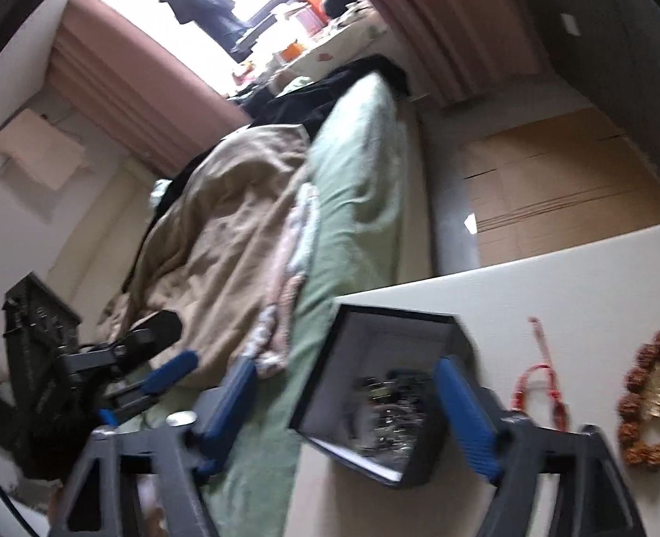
Q: Of the point at <287, 412> and the point at <513, 101>, which sits deeper in the scene?
A: The point at <513, 101>.
Q: Please verify whether the lens is less than 4 in from the point at <385, 489>. (Y/N)
A: N.
Q: Tell me the distance from the camera to the point at <371, 355>.
A: 10.2 in.
Q: Looking at this photo, what's the depth of the point at <382, 295>?
A: 11.5 in.
